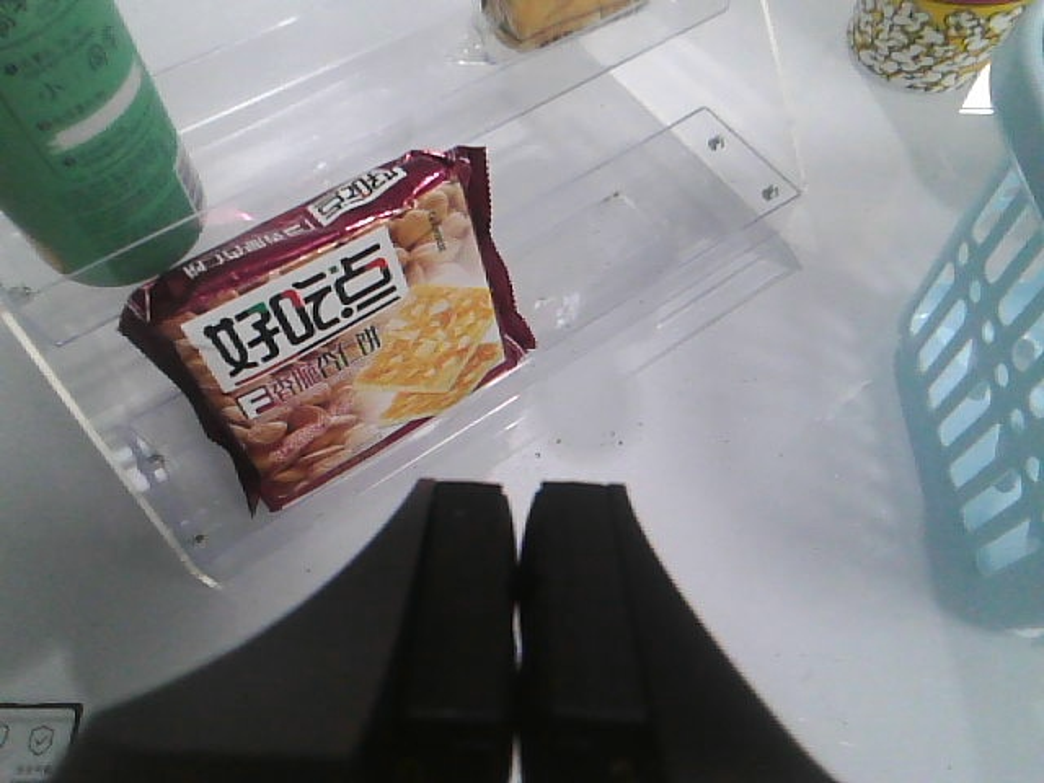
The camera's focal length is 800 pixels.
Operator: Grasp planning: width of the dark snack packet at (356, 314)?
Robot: About 133 millimeters, judging by the image.
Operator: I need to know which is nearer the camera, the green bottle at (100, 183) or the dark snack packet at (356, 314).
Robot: the green bottle
